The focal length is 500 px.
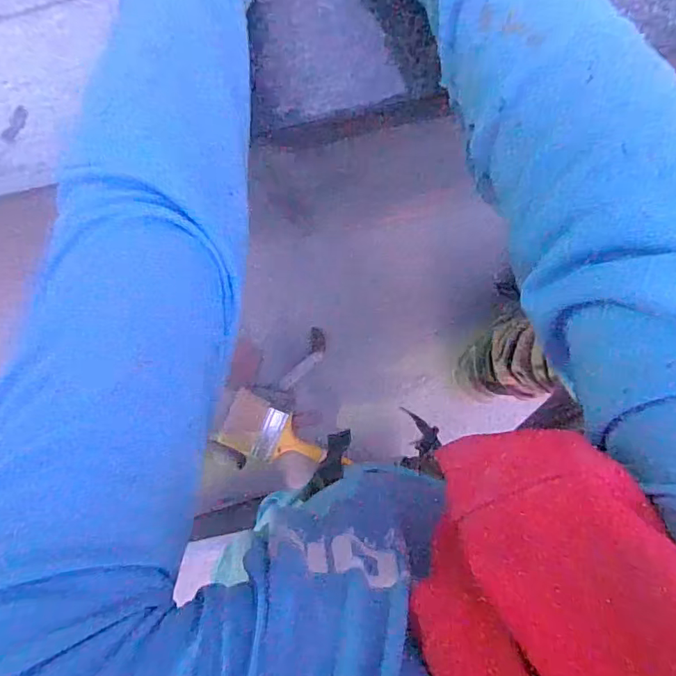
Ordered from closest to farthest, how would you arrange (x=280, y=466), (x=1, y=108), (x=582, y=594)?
(x=582, y=594) → (x=1, y=108) → (x=280, y=466)

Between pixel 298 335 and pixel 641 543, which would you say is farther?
pixel 298 335

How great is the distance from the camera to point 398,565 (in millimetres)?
251

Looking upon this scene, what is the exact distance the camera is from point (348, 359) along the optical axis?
2.869ft

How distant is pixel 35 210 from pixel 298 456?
0.541 meters

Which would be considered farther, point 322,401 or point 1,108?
point 322,401

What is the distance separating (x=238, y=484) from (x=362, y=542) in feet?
1.883

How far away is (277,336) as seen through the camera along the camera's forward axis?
84.3 centimetres

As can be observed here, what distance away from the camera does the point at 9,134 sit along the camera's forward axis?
17.91 inches

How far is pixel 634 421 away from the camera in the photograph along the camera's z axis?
0.722 feet

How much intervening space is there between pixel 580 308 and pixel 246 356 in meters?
0.654

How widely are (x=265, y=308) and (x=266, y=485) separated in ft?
0.965

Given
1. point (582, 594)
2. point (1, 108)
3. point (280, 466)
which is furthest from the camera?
point (280, 466)

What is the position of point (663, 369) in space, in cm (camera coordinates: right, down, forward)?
(13.9, 1.4, 21.6)

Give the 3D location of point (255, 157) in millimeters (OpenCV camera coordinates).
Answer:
(-120, -259, 749)

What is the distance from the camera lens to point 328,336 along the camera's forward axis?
0.864 m

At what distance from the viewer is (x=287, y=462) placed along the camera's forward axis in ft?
2.779

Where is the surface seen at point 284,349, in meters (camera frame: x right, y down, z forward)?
(-0.089, 0.022, 0.848)

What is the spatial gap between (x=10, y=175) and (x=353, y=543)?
0.440 metres

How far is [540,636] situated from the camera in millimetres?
171

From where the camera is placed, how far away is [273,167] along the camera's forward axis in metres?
0.765

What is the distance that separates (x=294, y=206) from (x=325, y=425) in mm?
368
